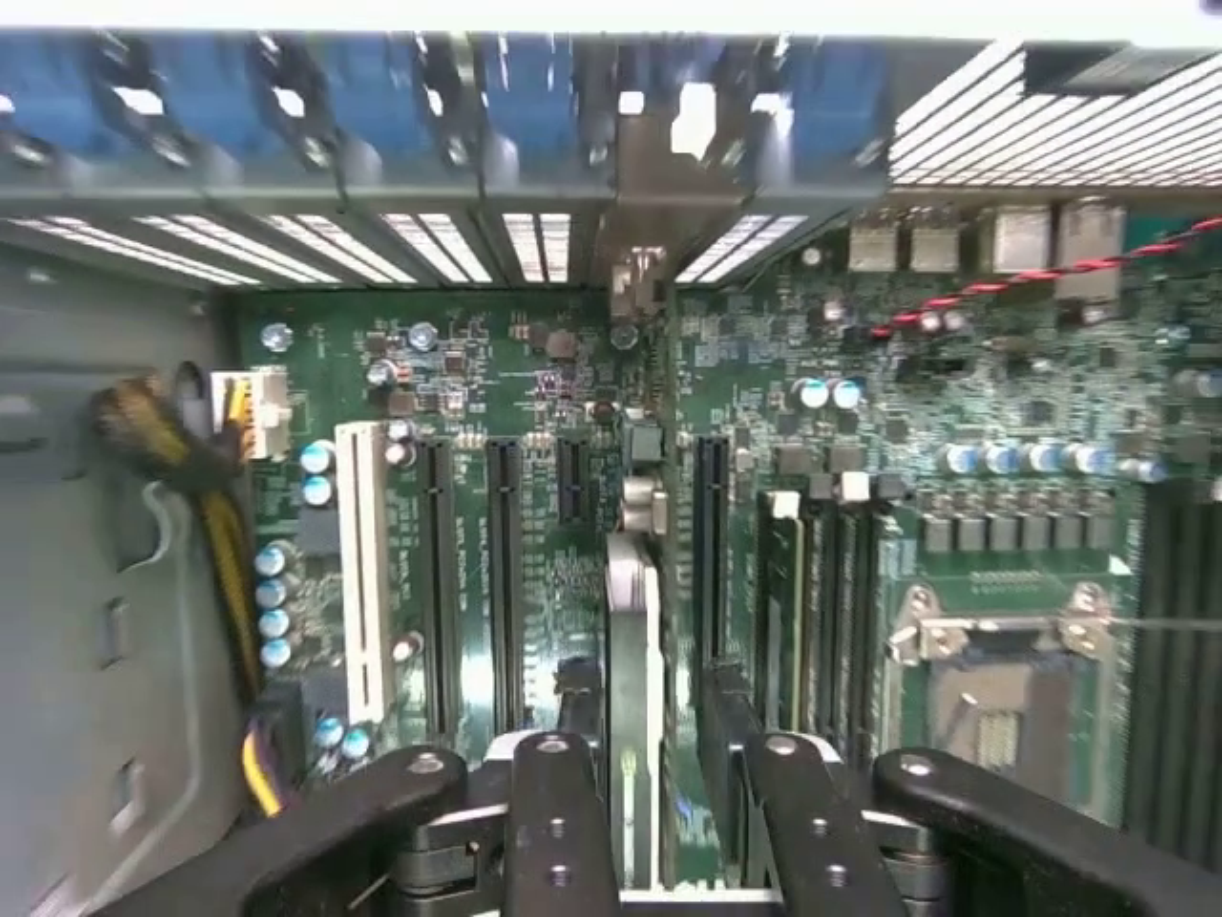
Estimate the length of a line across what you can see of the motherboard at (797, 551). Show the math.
Actual span ≈ 27.4 cm
Edge pixels: (264, 613), (1144, 512)
Apparent span = sqrt((1144 - 264)^2 + (613 - 512)^2) = 886 px
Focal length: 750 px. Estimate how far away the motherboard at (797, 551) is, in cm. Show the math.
Depth = focal length * actual span / apparent span = 750 * 27.4 / 886 = 23.2 cm
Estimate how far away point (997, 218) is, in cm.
19.8
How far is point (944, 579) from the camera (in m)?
0.23
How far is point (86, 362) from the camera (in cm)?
15.7
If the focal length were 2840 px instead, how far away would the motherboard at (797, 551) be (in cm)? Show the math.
Depth = focal length * actual span / apparent span = 2840 * 27.4 / 886 = 87.8 cm
